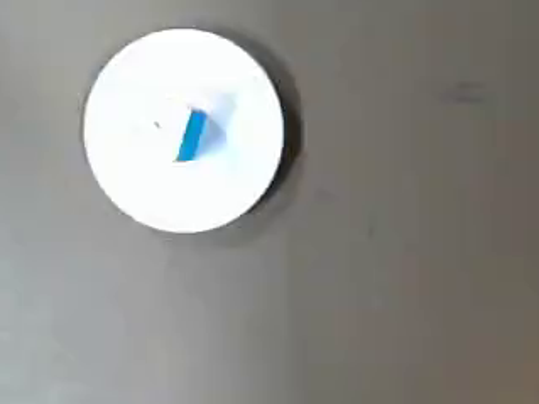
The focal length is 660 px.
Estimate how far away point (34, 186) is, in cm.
62.6
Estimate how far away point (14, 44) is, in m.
0.615
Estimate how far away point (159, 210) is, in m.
0.608
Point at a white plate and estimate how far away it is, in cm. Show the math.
Pixel: (171, 73)
Endpoints: (112, 59), (254, 201)
Size in pixels = sqrt((254 - 112)^2 + (201 - 59)^2) = 201 px
True size: about 18.5 cm
Distance = focal length * true size / size in pixels = 660 * 18.5 / 201 = 60.7 cm
